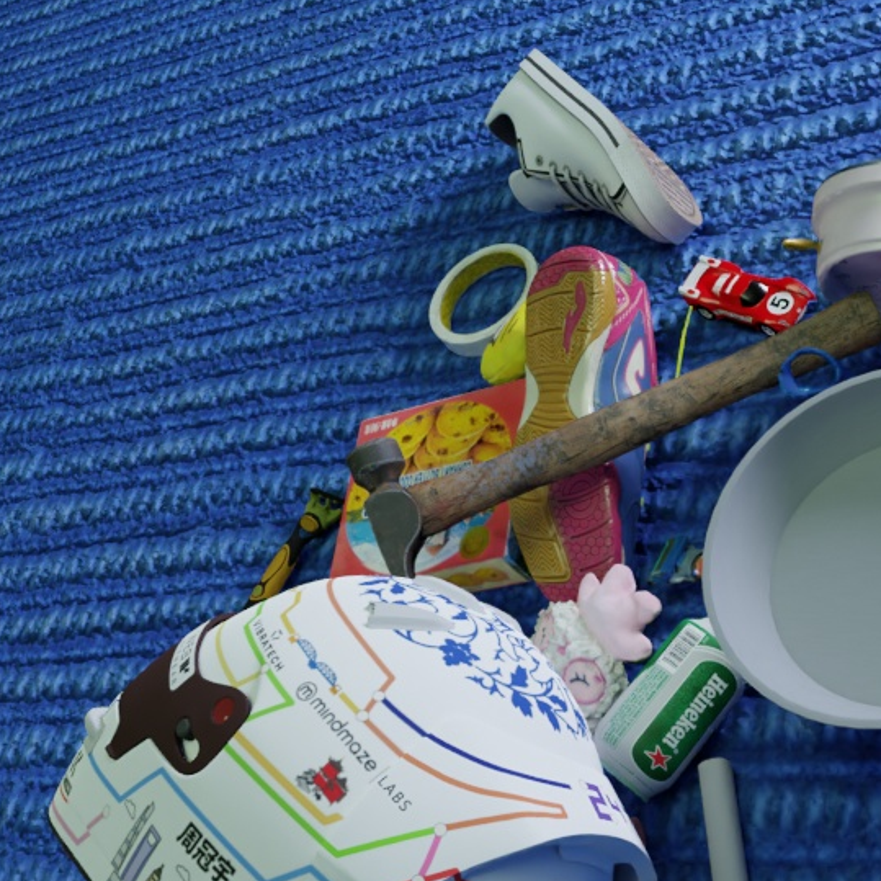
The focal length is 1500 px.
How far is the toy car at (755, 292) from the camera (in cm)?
100.5
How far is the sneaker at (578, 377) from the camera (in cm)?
96.6
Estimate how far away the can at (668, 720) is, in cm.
83.7
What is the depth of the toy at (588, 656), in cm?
87.9
